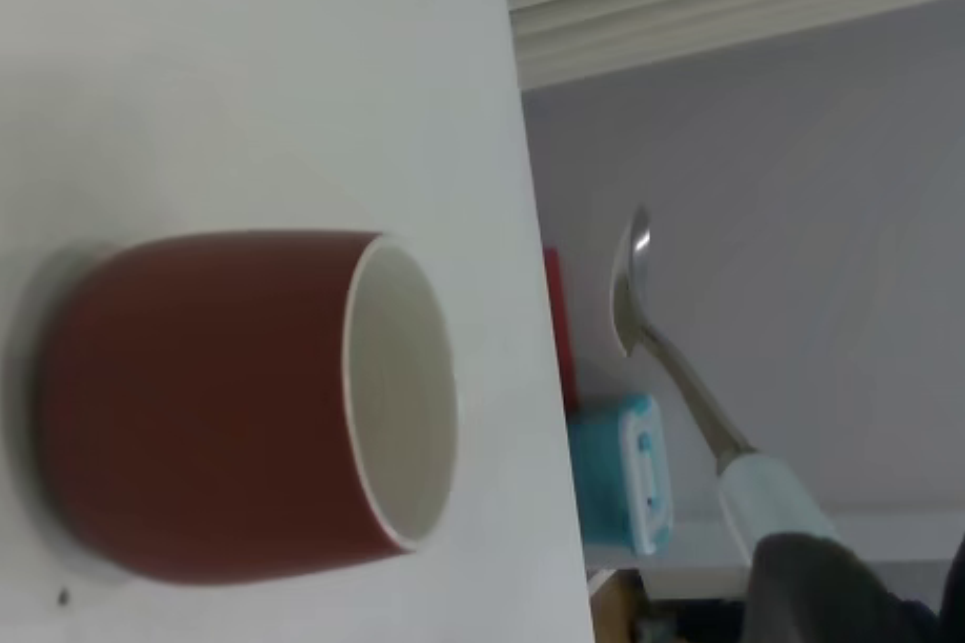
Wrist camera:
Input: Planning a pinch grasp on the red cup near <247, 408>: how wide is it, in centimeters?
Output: 11.7
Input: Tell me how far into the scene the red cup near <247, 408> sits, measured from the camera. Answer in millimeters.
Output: 299
